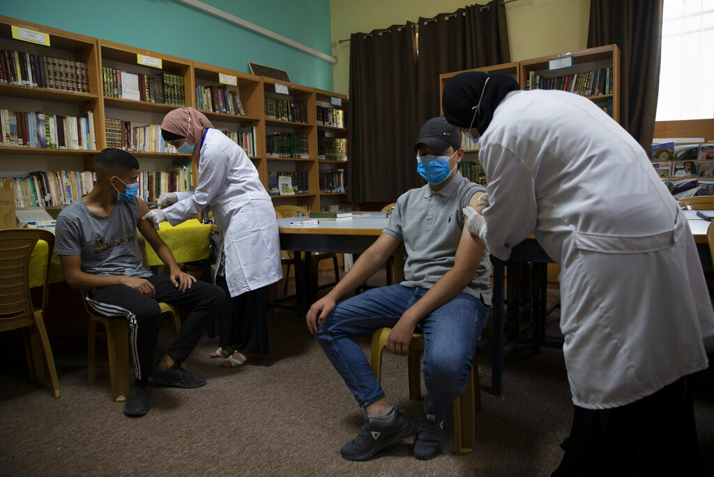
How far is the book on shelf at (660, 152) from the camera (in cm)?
382.2
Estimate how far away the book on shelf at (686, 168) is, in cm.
368.6
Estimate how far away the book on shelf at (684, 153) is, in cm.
368.0
